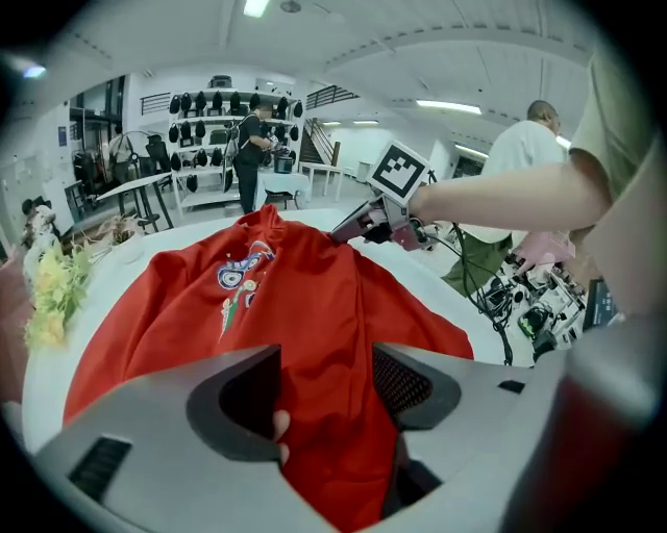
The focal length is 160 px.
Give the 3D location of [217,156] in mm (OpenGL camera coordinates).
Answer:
(-1605, 1581, -1680)

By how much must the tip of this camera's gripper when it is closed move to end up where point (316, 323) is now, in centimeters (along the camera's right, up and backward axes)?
(-2.2, -0.5, -4.6)

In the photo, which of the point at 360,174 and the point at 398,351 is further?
the point at 360,174

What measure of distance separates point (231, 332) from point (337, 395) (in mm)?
107

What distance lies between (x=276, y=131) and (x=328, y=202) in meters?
1.762

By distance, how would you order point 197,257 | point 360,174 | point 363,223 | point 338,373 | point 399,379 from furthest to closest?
point 360,174
point 363,223
point 197,257
point 338,373
point 399,379

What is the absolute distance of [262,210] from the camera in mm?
333

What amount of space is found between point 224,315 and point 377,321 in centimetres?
16.8

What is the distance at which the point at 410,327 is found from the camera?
0.172m

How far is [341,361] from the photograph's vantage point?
127mm

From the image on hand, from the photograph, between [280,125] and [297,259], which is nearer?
[297,259]

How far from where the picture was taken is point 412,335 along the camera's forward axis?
162 millimetres

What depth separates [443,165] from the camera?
402.5 cm

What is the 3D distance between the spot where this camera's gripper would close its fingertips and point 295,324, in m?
0.060

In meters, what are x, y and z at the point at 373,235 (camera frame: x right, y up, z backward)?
(0.078, 0.055, -0.270)

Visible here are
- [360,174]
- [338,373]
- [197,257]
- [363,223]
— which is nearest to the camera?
[338,373]

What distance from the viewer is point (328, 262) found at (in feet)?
0.740

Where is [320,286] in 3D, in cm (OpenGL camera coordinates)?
(-1.1, -2.5, -19.4)

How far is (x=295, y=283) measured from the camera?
7.40 inches

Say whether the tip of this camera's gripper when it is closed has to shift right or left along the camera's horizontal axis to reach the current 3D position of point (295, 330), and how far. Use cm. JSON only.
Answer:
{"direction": "left", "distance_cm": 4.2}

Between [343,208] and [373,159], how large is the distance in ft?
11.051

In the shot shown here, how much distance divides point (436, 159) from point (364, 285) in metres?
5.798

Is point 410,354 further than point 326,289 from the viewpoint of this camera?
No

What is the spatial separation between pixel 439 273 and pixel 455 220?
2.157 metres

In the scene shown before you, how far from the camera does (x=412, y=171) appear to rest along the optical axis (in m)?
0.168

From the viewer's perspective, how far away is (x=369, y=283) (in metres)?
0.220

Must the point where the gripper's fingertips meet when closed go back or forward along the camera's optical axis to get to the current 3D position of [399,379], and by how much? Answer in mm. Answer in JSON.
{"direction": "back", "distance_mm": 27}
